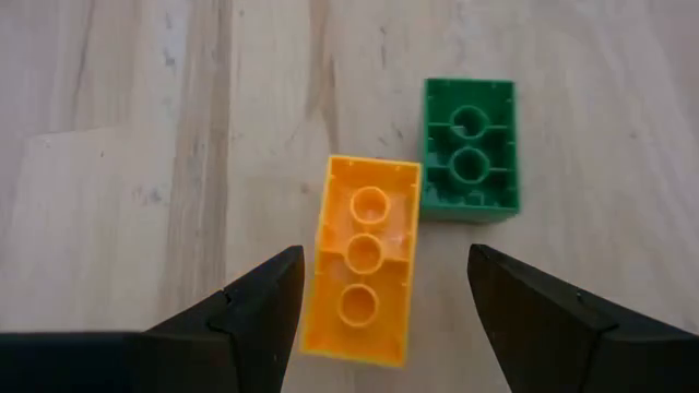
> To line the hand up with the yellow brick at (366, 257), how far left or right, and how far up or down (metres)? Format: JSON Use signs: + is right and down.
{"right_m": -0.006, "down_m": -0.003}
